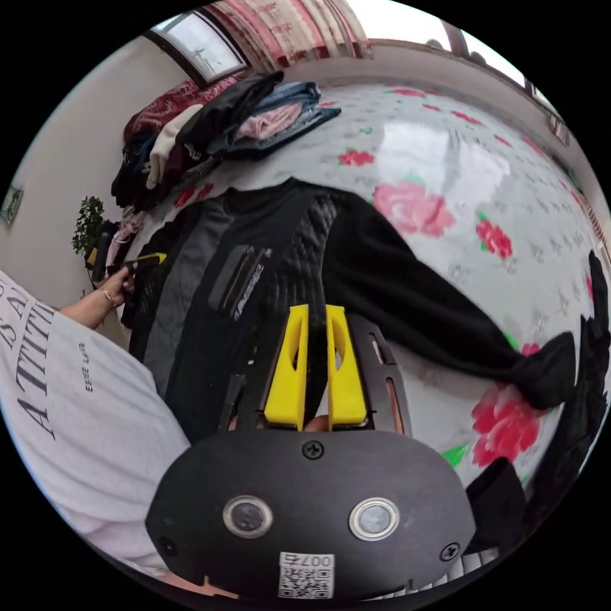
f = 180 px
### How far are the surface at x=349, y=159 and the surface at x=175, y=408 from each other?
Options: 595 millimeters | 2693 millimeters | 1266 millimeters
595 millimeters

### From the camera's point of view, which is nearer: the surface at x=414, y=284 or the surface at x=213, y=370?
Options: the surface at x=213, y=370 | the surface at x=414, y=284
the surface at x=414, y=284

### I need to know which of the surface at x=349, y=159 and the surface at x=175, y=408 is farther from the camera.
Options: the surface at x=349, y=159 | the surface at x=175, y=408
the surface at x=349, y=159

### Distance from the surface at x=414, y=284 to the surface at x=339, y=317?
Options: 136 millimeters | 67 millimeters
136 millimeters

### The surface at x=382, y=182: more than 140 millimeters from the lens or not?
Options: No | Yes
Yes

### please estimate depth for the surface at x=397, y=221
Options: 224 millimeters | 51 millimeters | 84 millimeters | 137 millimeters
224 millimeters

